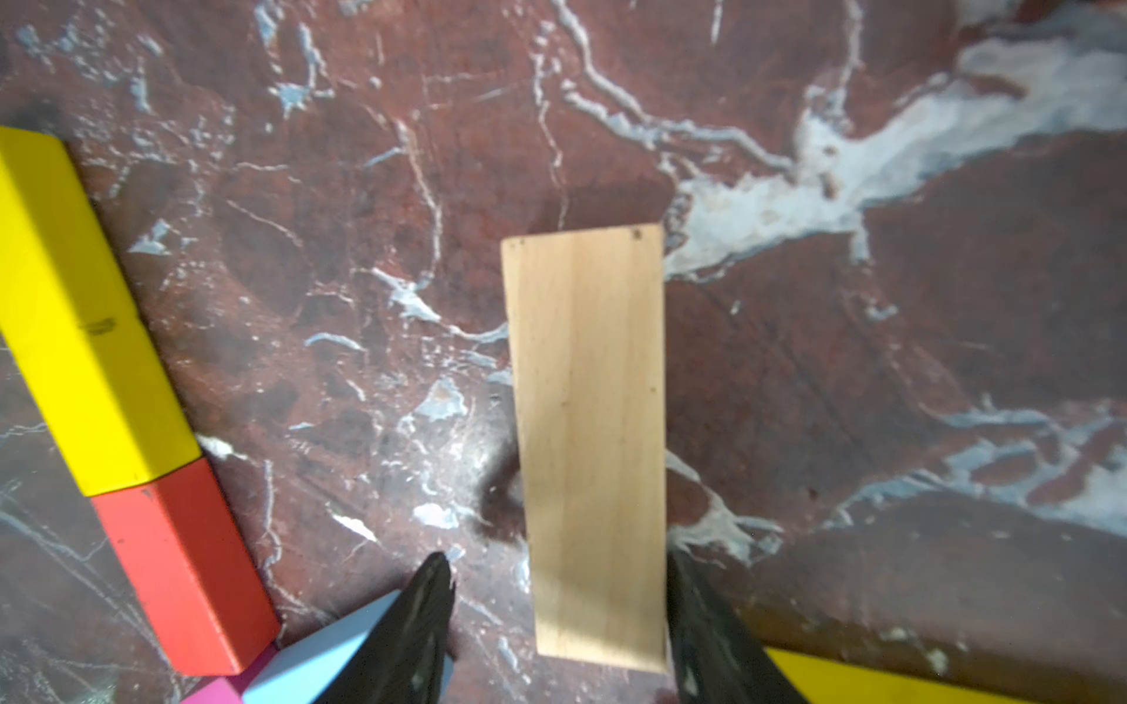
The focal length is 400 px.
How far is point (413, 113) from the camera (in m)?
0.087
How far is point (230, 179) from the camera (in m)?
0.100
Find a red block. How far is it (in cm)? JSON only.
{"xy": [182, 566], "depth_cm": 11.4}
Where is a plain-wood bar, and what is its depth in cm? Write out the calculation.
Position in the image: (589, 427)
Edge pixels: (519, 450), (665, 448)
Span in the image = √((665 − 519)² + (450 − 448)²) = 146 px
Physical span ≈ 2.9 cm
Distance from the camera = focal length × physical span / span in the image = 400 × 2.9 / 146 = 7.9 cm
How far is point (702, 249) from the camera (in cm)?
8.0
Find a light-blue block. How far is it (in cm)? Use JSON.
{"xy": [316, 657], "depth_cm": 11.1}
